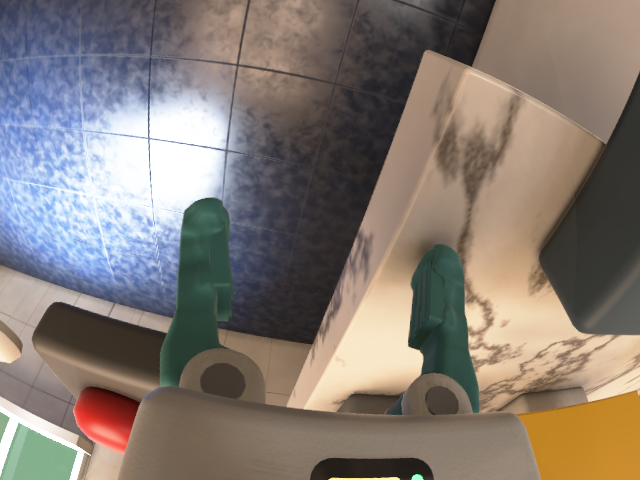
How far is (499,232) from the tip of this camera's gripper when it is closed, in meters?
0.074

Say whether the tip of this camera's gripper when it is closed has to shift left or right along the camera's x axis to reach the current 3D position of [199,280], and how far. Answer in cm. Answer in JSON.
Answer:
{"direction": "left", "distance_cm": 3.5}

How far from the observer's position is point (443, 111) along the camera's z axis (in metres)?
0.099

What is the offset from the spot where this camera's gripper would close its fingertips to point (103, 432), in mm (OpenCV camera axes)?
(-130, 111, 15)

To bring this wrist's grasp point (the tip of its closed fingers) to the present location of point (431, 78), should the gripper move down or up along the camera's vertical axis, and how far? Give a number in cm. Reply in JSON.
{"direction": "up", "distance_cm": 6.5}

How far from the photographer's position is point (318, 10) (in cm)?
76.4

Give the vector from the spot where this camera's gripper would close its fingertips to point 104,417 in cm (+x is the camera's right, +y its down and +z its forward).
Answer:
(-12.7, 10.1, 1.8)

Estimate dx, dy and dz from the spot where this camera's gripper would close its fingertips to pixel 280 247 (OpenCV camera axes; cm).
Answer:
(-16.3, 2.9, 119.7)

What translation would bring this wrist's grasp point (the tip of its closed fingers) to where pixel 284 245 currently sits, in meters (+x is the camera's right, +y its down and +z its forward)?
(-0.146, 0.021, 1.190)

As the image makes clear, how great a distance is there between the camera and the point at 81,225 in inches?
49.58

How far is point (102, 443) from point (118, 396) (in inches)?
1.80

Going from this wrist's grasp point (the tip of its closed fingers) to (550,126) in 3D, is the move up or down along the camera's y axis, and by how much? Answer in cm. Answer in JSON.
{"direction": "up", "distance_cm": 4.3}

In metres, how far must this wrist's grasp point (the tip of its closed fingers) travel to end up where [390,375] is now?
0.128

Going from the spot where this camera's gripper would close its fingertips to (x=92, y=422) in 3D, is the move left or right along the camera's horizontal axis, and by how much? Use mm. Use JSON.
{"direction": "left", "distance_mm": 137}

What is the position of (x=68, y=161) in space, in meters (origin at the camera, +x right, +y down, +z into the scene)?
(-1.043, -0.326, 1.048)

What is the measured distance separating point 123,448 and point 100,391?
0.128 ft

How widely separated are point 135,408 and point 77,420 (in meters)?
0.045

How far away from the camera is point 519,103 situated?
9.0cm

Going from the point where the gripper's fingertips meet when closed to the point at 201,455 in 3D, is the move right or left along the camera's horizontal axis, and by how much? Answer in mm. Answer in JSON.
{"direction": "left", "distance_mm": 19}

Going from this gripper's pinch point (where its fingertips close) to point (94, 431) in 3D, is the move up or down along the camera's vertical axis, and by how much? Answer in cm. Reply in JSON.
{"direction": "down", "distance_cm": 11.3}
